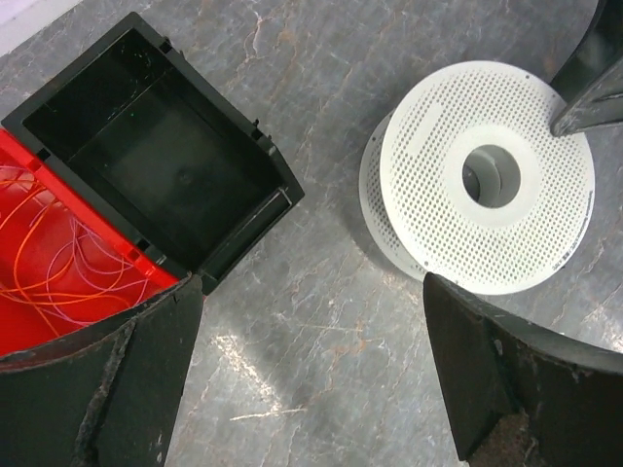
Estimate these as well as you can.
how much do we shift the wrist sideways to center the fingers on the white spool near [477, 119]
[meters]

That's 0.139 meters right.

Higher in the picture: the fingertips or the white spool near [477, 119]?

In the picture, the white spool near [477, 119] appears higher than the fingertips.

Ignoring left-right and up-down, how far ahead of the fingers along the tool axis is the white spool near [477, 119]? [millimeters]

Still 201 millimeters.

